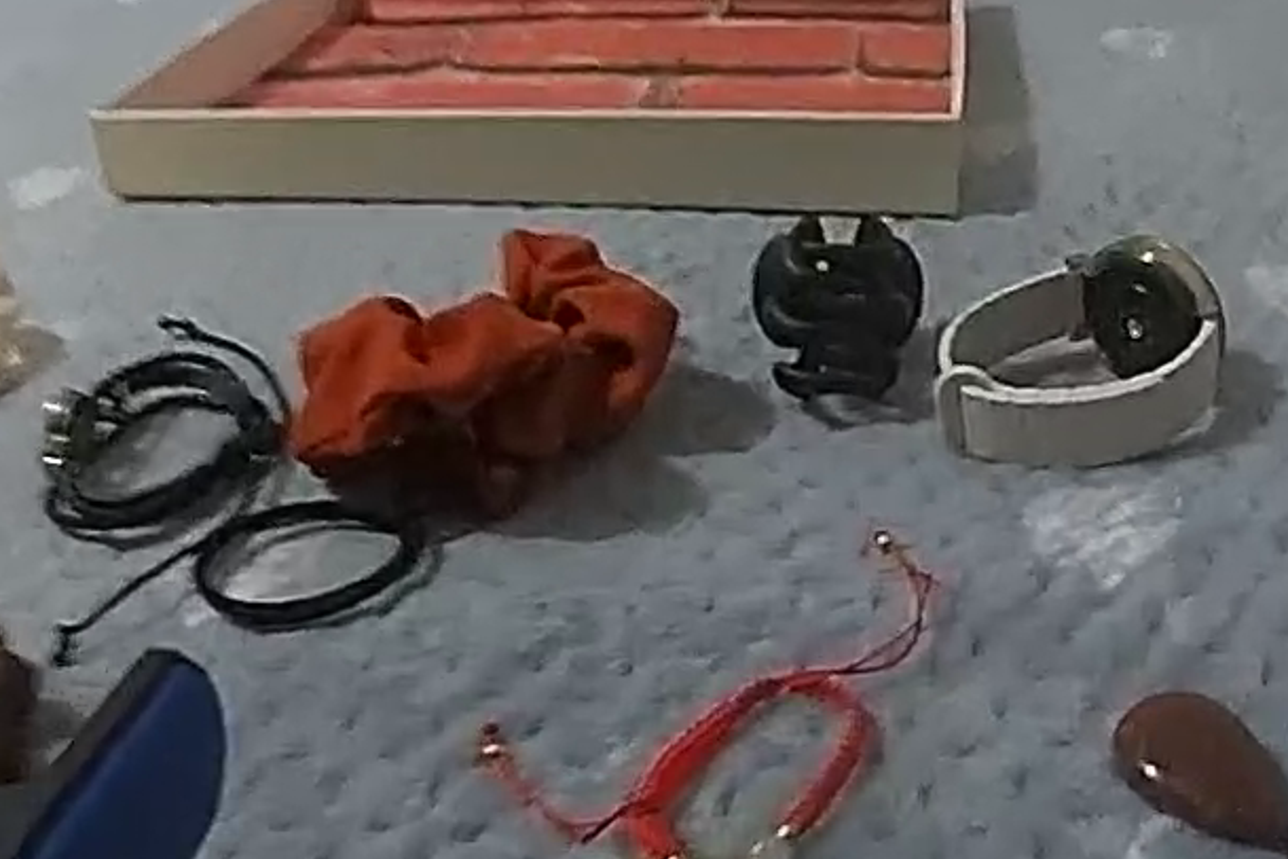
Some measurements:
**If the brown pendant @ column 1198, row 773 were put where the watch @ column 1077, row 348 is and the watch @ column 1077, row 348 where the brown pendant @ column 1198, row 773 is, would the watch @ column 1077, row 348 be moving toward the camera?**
yes

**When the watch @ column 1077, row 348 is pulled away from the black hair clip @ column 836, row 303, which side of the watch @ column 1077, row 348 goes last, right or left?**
left

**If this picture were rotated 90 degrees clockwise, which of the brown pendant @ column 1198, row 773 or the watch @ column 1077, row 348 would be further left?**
the brown pendant

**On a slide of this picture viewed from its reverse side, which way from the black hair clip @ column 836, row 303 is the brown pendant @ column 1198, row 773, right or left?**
left

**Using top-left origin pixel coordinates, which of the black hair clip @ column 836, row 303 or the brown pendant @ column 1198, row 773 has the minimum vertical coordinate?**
the black hair clip

